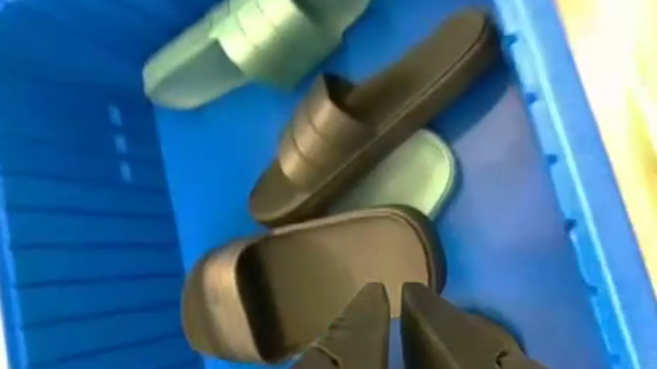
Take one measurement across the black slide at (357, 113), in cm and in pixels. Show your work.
Physical span: about 25.4 cm
Edges: (250, 205), (478, 11)
Span in pixels = sqrt((478 - 250)^2 + (205 - 11)^2) = 299 px
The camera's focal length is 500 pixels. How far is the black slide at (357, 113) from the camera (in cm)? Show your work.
Distance from the camera = focal length * physical span / span in pixels = 500 * 25.4 / 299 = 42.5 cm
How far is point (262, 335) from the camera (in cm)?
44.9
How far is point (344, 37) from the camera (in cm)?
49.2
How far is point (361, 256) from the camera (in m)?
0.416
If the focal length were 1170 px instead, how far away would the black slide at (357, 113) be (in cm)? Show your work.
Distance from the camera = focal length * physical span / span in pixels = 1170 * 25.4 / 299 = 99.4 cm
